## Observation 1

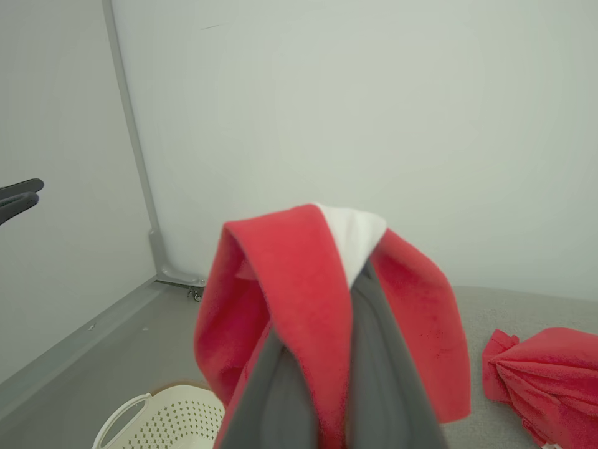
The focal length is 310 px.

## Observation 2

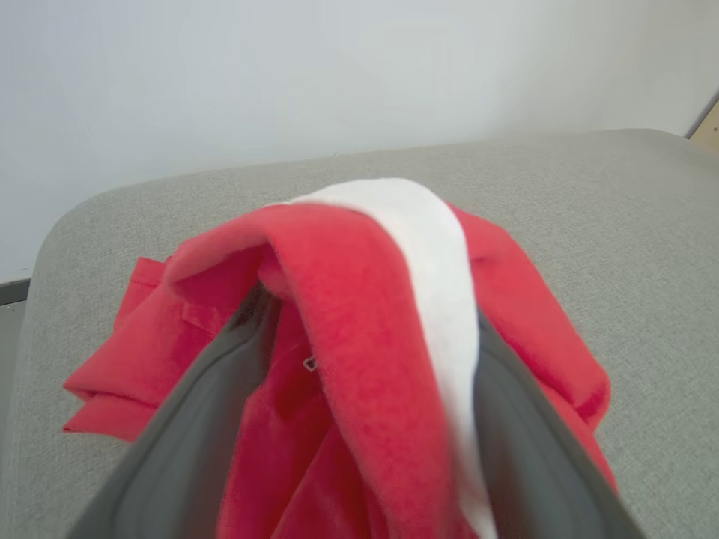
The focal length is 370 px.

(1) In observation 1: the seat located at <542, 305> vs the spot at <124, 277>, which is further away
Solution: the spot at <124, 277>
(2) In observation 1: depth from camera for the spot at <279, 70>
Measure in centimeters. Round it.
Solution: 79 centimetres
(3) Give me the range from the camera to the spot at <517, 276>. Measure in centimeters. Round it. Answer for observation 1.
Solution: 75 centimetres
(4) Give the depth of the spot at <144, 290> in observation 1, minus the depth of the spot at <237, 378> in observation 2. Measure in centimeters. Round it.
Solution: 107 centimetres
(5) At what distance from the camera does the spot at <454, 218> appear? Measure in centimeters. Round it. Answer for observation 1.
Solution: 75 centimetres
